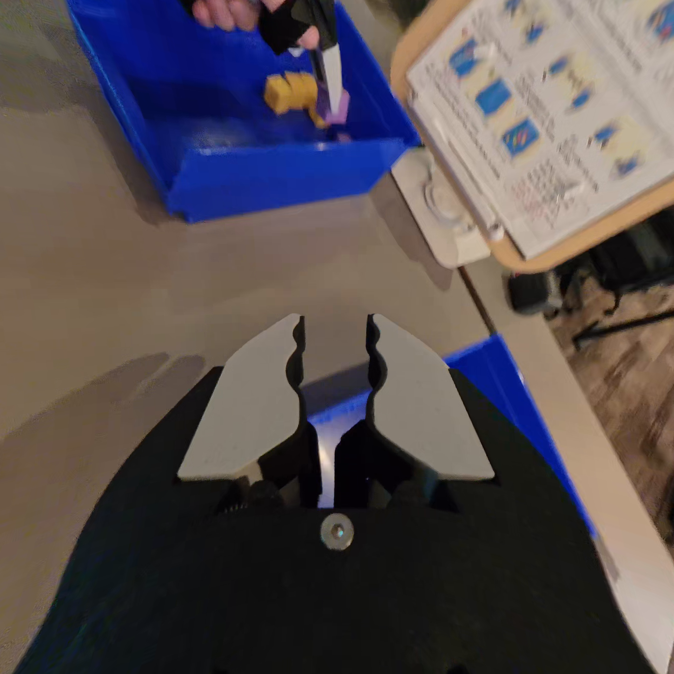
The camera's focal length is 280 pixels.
<question>Distance from camera to the point at (x=664, y=226) minus distance to the grey table at (x=182, y=284): what is it (centimetres)? Digits only.</question>
<answer>113.1</answer>
<question>Please identify which of the printed sheet at (x=554, y=109) and the white stand at (x=437, y=211) is nearest the camera.</question>
<answer>printed sheet</answer>
<question>What's the distance from my viewpoint to the point at (x=457, y=491) (centimetres)? Digits only.</question>
<answer>6.0</answer>
<question>Quick one: depth of the point at (x=657, y=52) (centimetres)? Digits only.</question>
<answer>28.0</answer>
<question>What's the range from the camera to the point at (x=3, y=522) (centimetres)? Digits only.</question>
<answer>18.1</answer>
<question>Is the point at (x=104, y=391) farther from the camera than the point at (x=499, y=258), or is it the other way around?</question>
<answer>point at (x=499, y=258)</answer>
